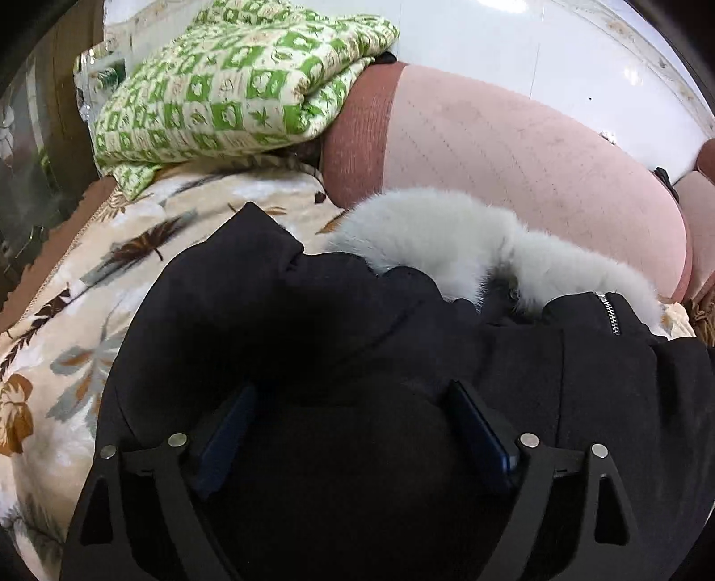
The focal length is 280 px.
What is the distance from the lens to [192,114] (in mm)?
223

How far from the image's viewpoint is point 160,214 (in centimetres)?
28.2

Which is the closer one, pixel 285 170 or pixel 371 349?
pixel 371 349

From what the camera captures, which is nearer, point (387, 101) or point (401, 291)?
point (401, 291)

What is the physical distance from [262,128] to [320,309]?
0.234m

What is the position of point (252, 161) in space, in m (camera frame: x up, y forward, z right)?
(0.211, 0.337, -0.146)

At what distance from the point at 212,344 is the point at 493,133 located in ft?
1.199

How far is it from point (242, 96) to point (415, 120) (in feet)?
0.673

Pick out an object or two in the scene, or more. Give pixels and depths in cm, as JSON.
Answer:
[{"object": "black coat", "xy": [312, 339], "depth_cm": 11.7}, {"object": "white fur collar", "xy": [447, 236], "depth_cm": 15.6}]

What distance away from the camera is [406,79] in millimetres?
276

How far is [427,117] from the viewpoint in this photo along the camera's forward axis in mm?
272

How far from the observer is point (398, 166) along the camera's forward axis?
0.309m

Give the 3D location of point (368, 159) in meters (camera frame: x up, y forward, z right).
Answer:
(0.188, 0.316, 0.020)

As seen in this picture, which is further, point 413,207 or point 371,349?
point 413,207

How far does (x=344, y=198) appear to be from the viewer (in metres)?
0.355

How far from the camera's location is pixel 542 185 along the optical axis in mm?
266

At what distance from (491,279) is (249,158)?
352 mm

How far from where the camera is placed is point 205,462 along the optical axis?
0.063 m
